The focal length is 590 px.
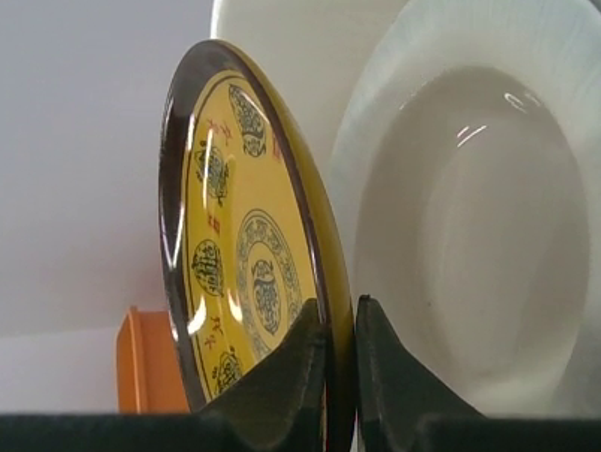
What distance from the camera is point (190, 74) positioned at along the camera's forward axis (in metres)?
0.194

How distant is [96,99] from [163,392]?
15.03 inches

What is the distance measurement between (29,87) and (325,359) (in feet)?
1.313

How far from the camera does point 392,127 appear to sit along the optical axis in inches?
9.07

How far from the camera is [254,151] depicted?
18.3 cm

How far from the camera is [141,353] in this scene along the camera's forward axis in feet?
2.338

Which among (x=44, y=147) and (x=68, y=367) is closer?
(x=44, y=147)

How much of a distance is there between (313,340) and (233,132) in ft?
0.335

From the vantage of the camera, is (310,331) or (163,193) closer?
(310,331)

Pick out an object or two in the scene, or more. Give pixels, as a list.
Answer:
- plain white plate (515, 267)

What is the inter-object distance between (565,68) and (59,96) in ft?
1.311

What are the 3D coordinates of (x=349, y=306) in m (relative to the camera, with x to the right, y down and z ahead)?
(0.010, 0.017, 0.121)

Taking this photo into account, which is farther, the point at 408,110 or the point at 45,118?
the point at 45,118

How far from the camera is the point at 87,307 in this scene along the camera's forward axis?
0.970m

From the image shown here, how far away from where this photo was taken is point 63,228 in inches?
26.18

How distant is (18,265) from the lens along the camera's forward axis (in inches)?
29.24

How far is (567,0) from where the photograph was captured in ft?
0.419

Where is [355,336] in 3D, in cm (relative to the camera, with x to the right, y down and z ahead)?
(1.1, 2.2, 11.9)
